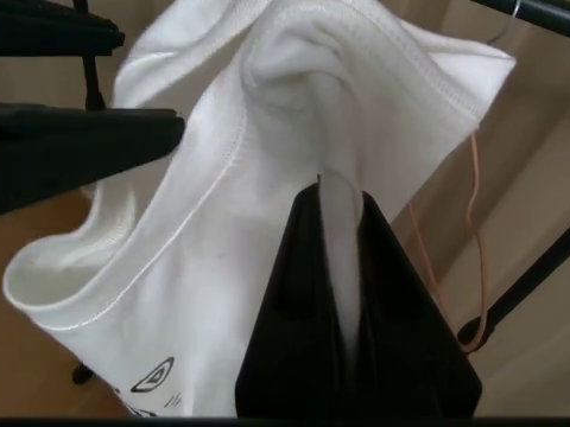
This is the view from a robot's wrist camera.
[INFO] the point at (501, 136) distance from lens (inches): 24.2
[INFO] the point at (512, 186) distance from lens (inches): 25.9
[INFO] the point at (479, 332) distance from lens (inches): 19.5
